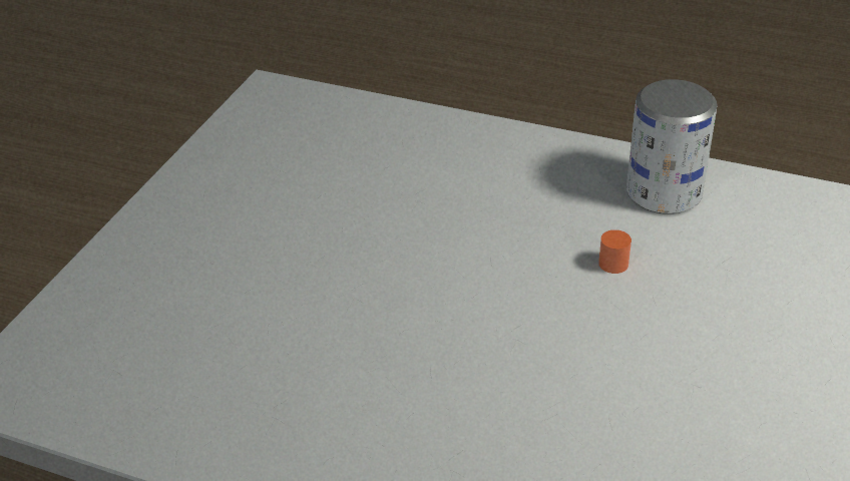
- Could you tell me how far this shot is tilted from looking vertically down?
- ~51°
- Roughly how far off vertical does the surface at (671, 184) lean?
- ~0°
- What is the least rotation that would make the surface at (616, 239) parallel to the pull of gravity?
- ~90°
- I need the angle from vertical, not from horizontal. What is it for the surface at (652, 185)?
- ~0°
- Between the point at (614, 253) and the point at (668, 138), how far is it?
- ~0.119 metres
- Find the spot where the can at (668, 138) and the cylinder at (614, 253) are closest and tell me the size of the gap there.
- ~0.072 metres
